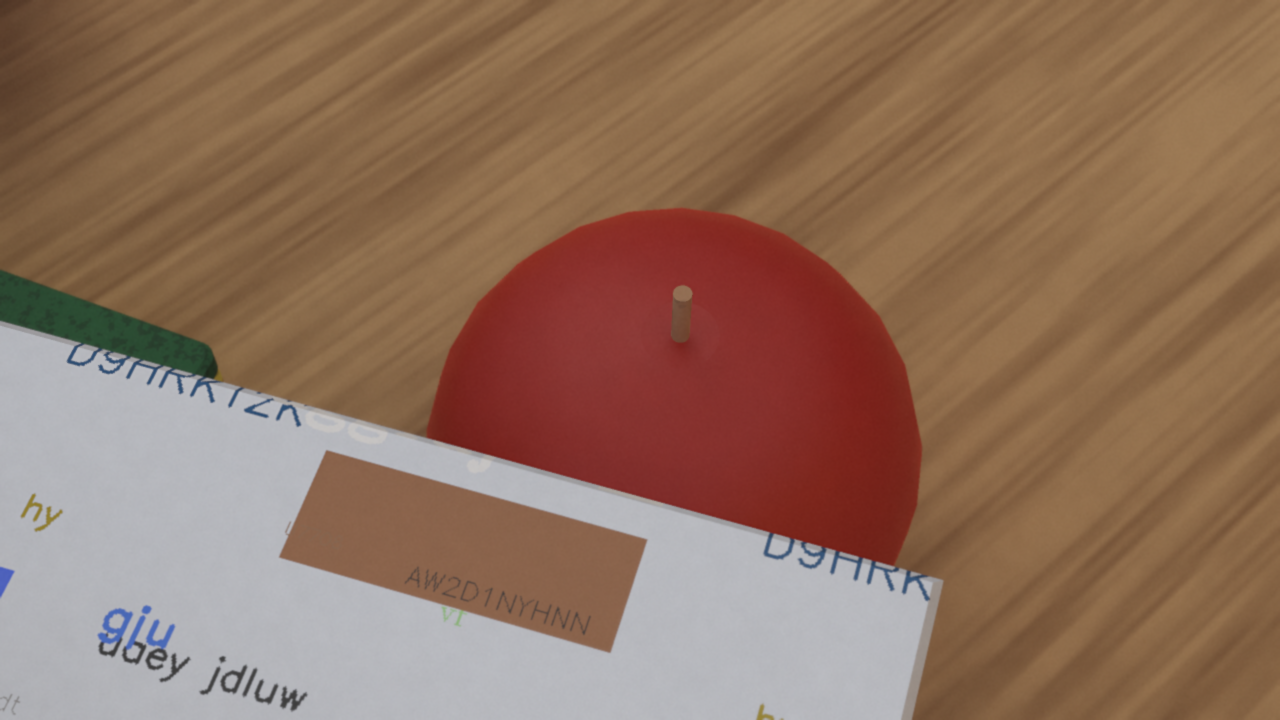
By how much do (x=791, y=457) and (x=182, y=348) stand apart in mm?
106

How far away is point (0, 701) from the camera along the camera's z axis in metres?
0.128

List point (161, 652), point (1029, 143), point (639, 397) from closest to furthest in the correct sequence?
point (161, 652), point (639, 397), point (1029, 143)

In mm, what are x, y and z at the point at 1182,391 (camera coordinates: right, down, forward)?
(96, 6, 313)

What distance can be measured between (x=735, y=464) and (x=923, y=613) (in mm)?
100

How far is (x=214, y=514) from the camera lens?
136 millimetres

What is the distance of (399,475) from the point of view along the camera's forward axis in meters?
0.138

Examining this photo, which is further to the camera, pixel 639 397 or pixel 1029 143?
pixel 1029 143

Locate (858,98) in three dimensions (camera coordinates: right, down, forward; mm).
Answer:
(43, -51, 346)

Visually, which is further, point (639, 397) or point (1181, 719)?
point (1181, 719)

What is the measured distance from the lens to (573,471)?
9.19 inches

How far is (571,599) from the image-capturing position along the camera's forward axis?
0.133 m

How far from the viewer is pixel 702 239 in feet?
0.821

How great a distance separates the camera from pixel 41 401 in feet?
0.464

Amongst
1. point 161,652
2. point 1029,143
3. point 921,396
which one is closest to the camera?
point 161,652

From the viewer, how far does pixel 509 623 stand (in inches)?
5.20

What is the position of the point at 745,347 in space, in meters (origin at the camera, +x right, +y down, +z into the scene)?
(0.014, -0.002, 0.237)

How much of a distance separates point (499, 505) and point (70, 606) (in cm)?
3.3

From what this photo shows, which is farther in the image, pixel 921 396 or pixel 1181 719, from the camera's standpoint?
pixel 921 396

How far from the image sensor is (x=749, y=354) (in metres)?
0.237

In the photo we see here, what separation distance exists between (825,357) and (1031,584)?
7.6cm

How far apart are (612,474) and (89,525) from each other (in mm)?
104

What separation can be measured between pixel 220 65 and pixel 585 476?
0.157m
